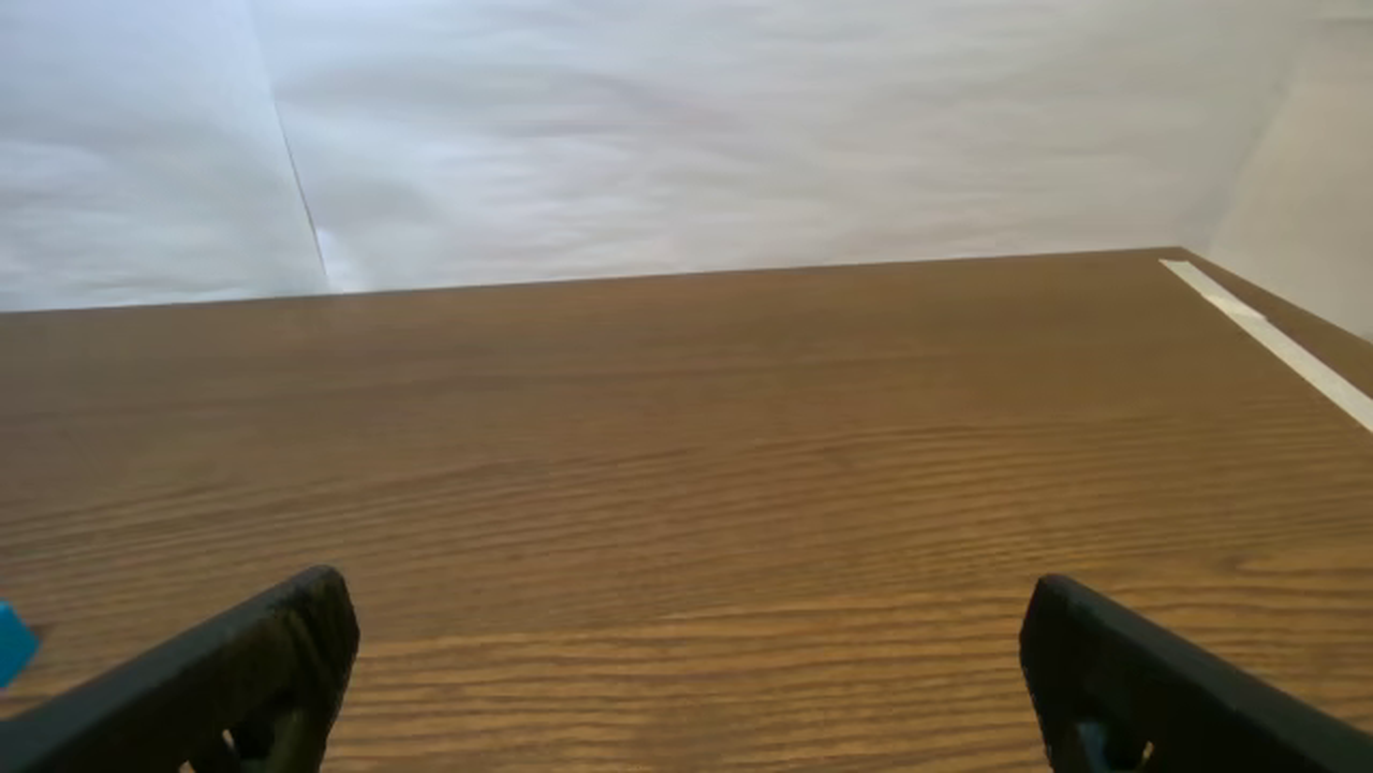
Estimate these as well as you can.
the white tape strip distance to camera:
480 mm
